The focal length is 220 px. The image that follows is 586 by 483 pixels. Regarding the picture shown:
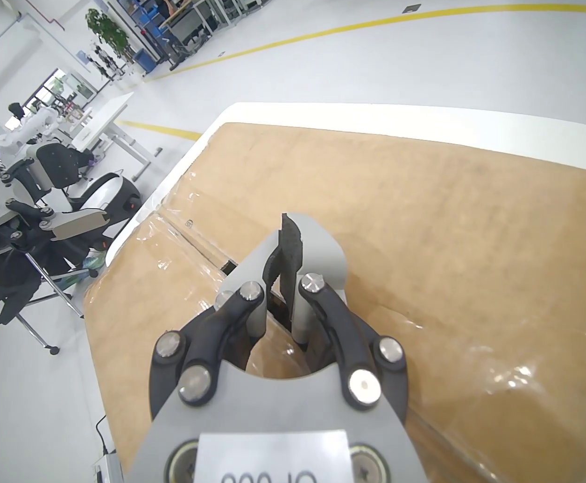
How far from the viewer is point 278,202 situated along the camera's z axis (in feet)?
0.50

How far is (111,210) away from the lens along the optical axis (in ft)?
5.66

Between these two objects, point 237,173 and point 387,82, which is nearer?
point 237,173

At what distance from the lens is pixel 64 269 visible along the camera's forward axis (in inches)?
63.09

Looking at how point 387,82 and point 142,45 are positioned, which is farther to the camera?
point 142,45

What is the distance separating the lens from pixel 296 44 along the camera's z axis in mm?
2126

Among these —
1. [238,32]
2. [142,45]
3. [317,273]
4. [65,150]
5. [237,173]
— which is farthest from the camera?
[142,45]

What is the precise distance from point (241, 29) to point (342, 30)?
248.8 cm

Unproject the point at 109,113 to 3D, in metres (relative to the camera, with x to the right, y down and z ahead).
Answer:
(-1.399, -0.969, 1.536)

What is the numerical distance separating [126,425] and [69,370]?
2.14 metres

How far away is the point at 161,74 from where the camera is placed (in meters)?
4.29

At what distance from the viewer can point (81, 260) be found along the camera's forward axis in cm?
166.8

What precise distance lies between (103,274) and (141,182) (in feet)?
8.28

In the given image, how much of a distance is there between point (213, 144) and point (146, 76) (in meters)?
6.89

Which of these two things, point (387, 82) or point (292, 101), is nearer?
point (387, 82)

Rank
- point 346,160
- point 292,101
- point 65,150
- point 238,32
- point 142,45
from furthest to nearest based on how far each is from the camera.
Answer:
point 142,45 > point 238,32 > point 292,101 > point 65,150 > point 346,160

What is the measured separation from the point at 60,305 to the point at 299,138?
2846 mm

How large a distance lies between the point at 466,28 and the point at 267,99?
1.45 metres

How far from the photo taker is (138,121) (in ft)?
11.27

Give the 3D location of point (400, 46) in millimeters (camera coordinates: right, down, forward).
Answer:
(719, -1292, 1397)

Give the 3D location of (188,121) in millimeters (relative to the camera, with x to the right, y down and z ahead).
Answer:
(-1217, -1365, 2437)

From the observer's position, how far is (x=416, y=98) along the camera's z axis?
3.791ft

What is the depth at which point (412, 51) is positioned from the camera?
1333 mm
